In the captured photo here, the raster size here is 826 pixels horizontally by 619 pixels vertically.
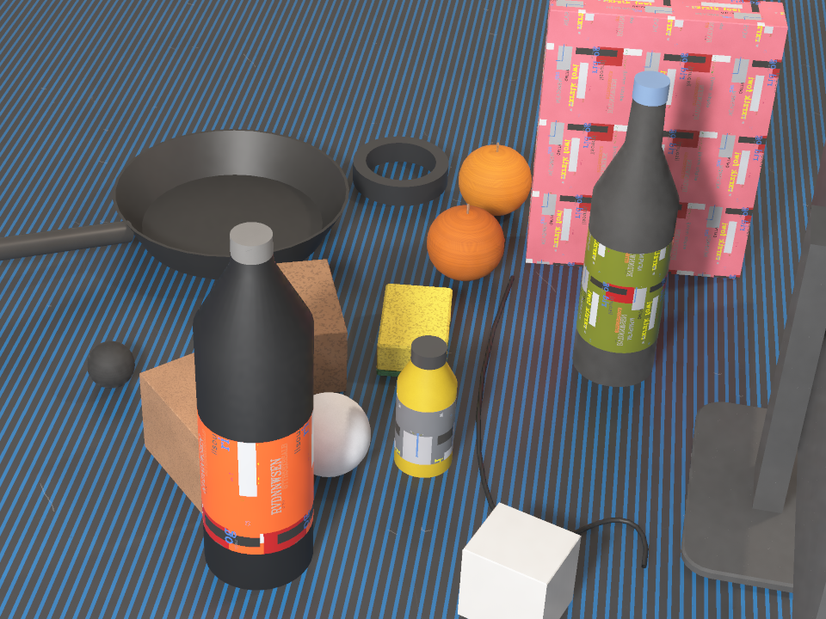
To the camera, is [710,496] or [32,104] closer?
[710,496]

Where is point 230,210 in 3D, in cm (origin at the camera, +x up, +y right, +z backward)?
(10.4, -19.1, -173.7)

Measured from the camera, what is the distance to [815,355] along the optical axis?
129.1cm

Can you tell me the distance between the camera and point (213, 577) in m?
1.322

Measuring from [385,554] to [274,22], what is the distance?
0.939 metres

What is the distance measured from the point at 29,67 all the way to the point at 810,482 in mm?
1137

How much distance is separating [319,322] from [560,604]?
351mm

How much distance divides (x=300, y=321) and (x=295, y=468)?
12.7 cm

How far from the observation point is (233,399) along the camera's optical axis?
1197mm

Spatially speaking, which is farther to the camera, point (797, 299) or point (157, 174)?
point (157, 174)

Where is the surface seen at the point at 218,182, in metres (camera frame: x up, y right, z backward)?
(0.136, -0.209, -1.778)

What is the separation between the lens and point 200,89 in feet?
6.381

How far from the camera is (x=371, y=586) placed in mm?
1320

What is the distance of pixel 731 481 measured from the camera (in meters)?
1.421

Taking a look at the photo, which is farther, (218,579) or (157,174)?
(157,174)

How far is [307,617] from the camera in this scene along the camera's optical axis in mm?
1292

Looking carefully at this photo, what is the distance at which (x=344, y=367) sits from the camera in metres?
1.495
